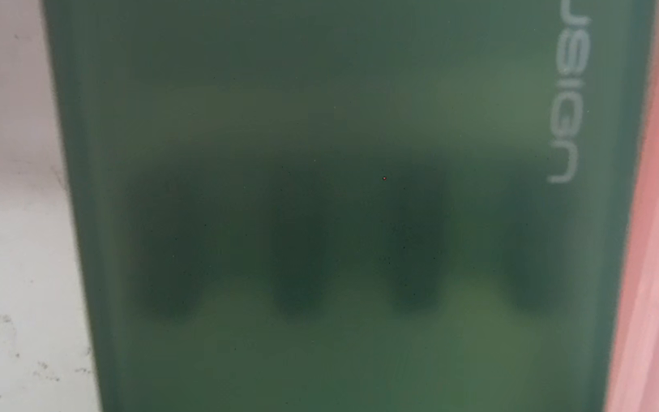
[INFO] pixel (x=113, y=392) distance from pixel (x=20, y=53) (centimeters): 9
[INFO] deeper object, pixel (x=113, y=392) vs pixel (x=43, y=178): pixel (x=43, y=178)
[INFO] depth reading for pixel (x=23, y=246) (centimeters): 15
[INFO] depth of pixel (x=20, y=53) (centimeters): 13
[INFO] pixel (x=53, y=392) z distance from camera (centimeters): 17
